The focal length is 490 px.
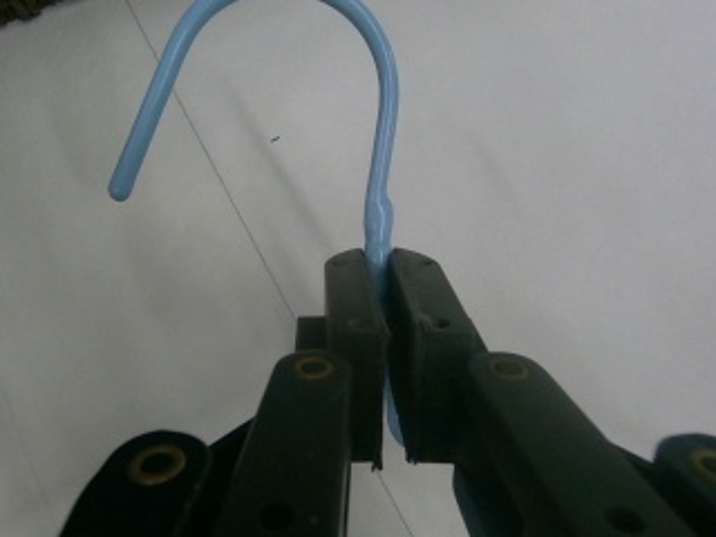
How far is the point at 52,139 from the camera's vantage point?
166 mm

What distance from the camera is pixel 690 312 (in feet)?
0.557

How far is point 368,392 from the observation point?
0.071m

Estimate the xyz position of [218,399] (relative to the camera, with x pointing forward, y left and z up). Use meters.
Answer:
(0.152, 0.044, -0.041)

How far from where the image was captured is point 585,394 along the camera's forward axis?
161 mm

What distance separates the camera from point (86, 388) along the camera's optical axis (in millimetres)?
149

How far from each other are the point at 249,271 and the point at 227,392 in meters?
0.040

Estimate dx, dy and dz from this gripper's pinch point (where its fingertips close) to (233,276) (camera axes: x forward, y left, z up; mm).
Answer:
(48, 44, 4)

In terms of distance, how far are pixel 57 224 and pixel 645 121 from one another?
21.4 cm

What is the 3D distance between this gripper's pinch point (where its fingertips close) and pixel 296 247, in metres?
0.059

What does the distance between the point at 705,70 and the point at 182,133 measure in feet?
0.650

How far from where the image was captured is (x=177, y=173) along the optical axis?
167mm

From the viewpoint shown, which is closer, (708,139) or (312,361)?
(312,361)

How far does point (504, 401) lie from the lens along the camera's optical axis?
0.207 ft

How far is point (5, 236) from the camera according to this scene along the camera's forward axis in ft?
0.517

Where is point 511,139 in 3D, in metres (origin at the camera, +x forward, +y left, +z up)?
(0.179, -0.055, 0.047)

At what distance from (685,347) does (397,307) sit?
0.131 meters

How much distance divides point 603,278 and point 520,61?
3.39 inches

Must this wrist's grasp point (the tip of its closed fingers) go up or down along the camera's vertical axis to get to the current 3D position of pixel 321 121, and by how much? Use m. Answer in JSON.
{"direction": "up", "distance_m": 0.059}

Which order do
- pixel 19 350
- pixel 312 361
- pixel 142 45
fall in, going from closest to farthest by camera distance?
pixel 312 361 → pixel 19 350 → pixel 142 45

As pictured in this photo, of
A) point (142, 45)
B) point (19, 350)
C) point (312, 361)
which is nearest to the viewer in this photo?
point (312, 361)

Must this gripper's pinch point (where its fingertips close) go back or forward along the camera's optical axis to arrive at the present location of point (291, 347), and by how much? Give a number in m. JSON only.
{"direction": "forward", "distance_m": 0.045}

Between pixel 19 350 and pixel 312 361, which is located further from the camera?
pixel 19 350

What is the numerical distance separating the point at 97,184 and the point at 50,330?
0.169ft

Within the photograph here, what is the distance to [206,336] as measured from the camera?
156 millimetres

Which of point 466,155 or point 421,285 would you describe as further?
point 466,155

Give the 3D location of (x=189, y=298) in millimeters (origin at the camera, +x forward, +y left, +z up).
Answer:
(158, 56, -10)
